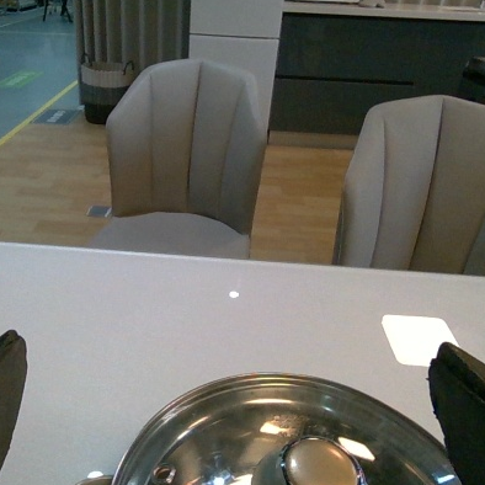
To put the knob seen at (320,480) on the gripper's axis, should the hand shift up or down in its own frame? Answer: down
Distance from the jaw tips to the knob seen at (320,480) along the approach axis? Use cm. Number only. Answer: 8.2
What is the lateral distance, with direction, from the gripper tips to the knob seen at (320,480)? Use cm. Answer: 6.3 to the right
